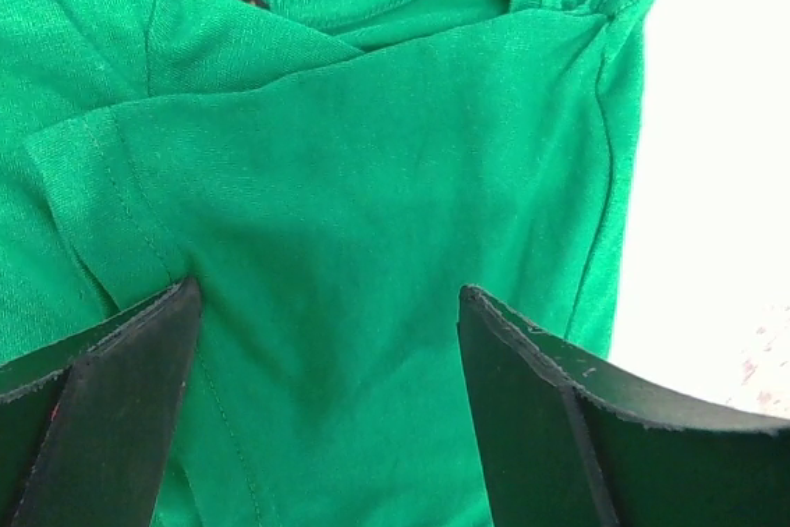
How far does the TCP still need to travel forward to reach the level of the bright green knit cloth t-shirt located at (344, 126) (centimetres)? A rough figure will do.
Approximately 4 centimetres
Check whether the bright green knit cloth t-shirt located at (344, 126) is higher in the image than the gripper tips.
Yes
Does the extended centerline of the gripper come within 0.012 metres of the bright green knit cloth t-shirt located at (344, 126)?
No
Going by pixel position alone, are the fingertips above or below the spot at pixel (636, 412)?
Above
